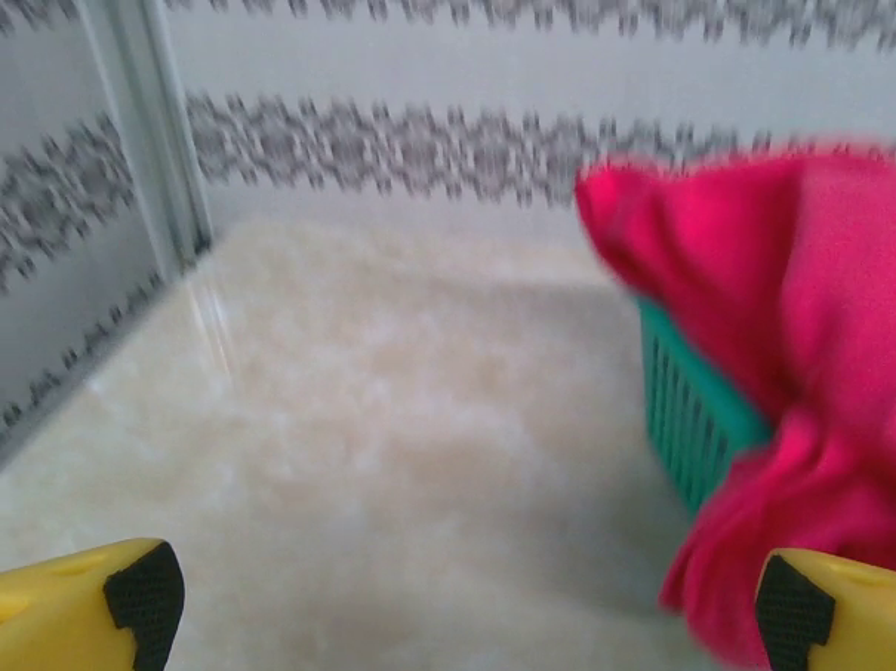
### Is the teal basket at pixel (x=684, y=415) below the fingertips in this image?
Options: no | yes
no

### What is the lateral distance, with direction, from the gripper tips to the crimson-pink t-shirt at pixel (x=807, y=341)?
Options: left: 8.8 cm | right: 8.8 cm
right: 8.8 cm

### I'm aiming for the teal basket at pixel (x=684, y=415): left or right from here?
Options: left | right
right

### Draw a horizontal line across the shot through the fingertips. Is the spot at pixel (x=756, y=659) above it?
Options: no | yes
no

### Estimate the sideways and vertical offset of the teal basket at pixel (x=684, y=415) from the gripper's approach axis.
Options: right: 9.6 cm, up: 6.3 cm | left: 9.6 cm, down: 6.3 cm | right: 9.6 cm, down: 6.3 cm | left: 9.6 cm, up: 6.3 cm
right: 9.6 cm, down: 6.3 cm

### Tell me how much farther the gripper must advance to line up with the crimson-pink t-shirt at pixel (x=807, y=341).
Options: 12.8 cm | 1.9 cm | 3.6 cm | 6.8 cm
6.8 cm

